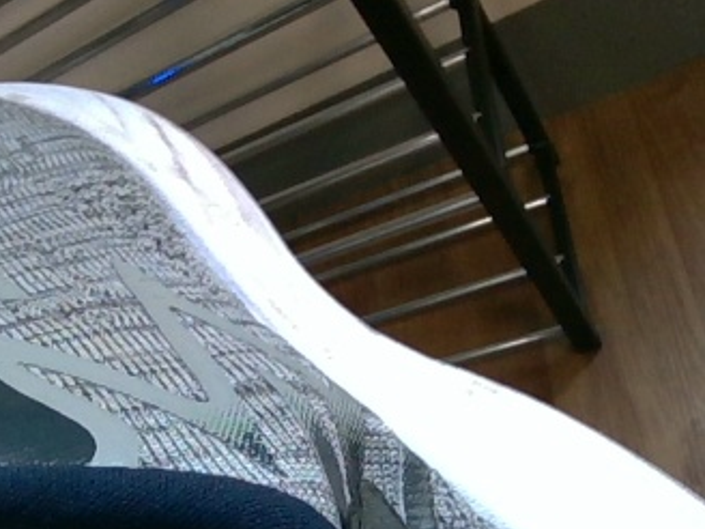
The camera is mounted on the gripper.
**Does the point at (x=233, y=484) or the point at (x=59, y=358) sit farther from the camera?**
The point at (x=59, y=358) is further away.

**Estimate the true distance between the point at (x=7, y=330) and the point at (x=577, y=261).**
It's about 59.5 cm.

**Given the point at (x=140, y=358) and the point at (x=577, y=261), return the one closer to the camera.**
The point at (x=140, y=358) is closest.

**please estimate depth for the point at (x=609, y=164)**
Its depth is about 70.8 cm.

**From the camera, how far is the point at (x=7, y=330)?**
It's 10.9 cm away.

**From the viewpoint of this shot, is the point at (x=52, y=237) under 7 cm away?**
no

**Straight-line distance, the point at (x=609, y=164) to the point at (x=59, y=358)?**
I get 65.7 cm.

